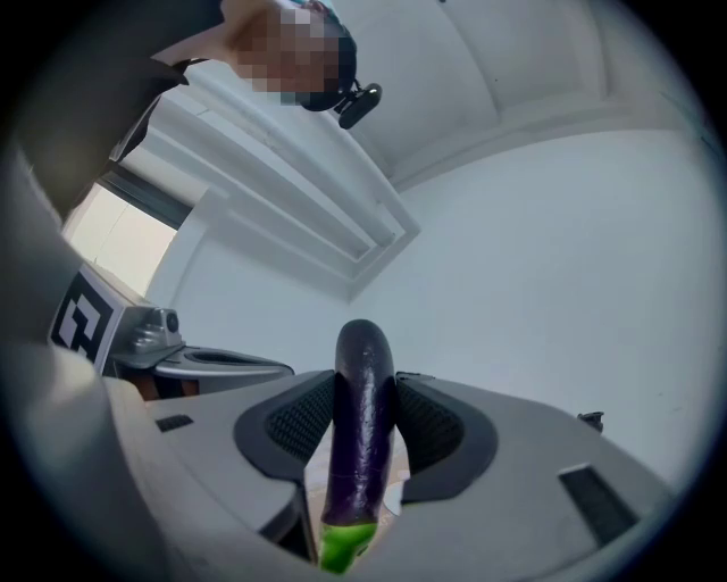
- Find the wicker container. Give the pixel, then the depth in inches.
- I'd need a view that shows the wicker container, and this one doesn't.
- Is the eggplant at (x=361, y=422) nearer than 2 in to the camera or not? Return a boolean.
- False
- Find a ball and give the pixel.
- This image doesn't seem to have a ball in it.
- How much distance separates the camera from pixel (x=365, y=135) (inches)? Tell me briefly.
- Maybe 51.0 in.
